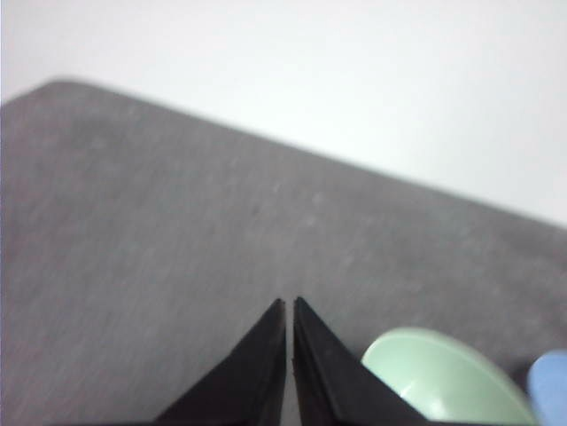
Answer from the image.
1. how far is the green bowl located at (441, 382) off the gripper line vertically in the hand cam
It's 171 mm down.
2. hmm, the blue plate located at (551, 384)... left of my hand or right?
Going by the photo, right.
3. What's the left-right separation from the fingertips to the green bowl located at (441, 382)?
Approximately 121 mm to the right.
4. Would the green bowl located at (441, 382) remain out ahead of the end effector after it moves 200 mm forward?
No
